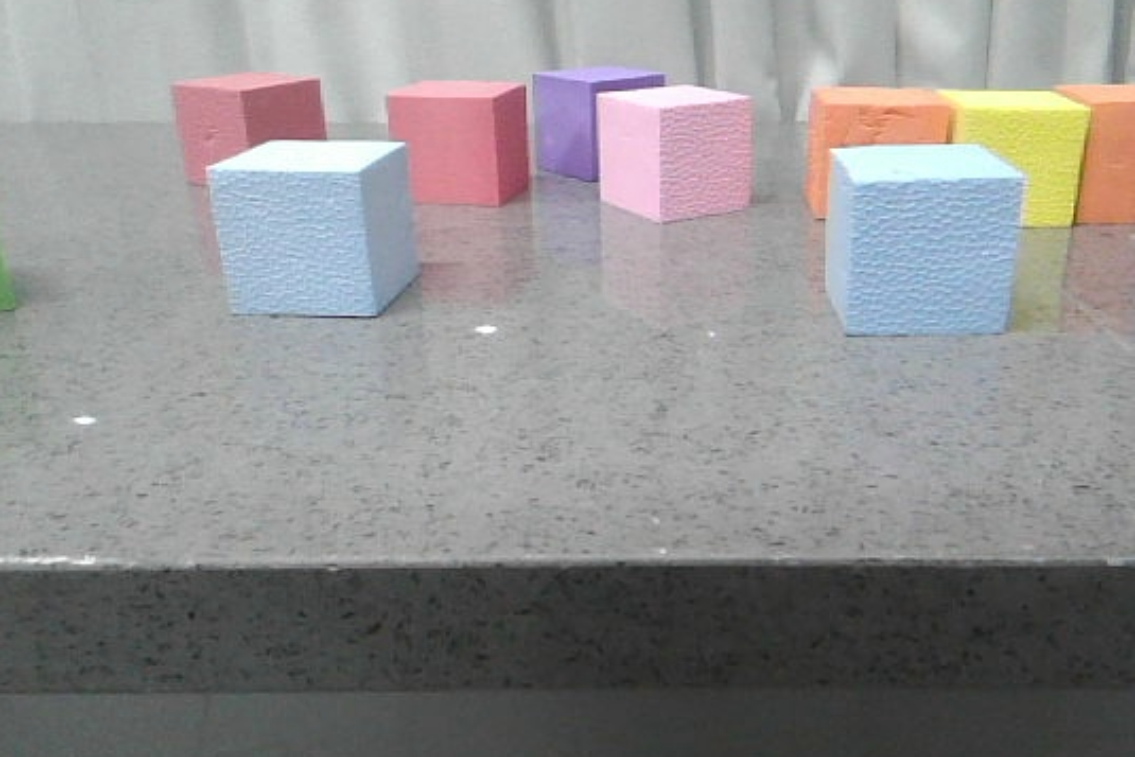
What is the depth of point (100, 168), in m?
0.86
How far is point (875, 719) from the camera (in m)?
0.30
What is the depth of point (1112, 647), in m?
0.26
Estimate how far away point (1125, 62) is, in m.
0.83
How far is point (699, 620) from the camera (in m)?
0.26
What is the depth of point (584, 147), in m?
0.64
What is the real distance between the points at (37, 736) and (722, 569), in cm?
20.4
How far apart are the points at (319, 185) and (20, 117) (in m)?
0.63
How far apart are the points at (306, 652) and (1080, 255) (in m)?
0.44
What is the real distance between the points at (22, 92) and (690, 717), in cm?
83.9
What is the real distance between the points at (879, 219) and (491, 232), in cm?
27.7
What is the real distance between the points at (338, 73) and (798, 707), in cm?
72.1
